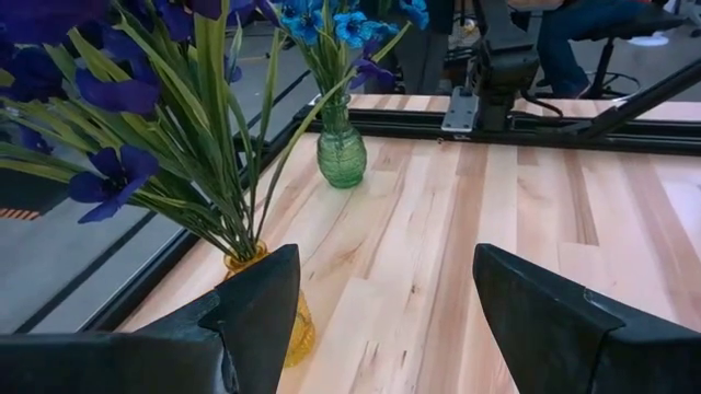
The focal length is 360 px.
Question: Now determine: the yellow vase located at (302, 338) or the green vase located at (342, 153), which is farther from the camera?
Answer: The green vase, I'd say.

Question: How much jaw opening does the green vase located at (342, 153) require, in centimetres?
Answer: It measures about 6.5 cm.

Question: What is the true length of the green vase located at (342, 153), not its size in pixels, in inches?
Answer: Best guess, 5.3 in.

